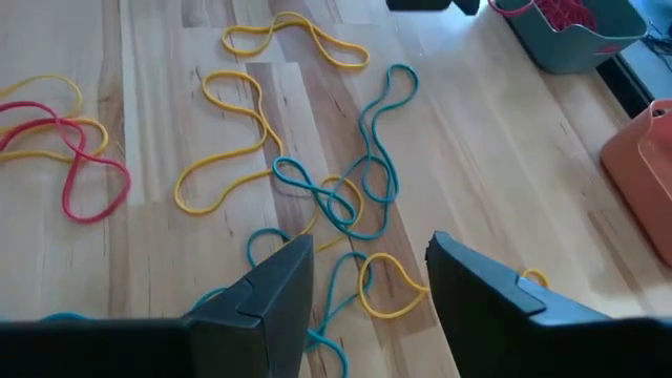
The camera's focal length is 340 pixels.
**If the robot kept only the right half of the image, would the part of the orange basket @ 637,150 still be visible?**
Yes

**Because of the teal basket @ 568,51, which side of the frame is the safe lane, right or left?**
Left

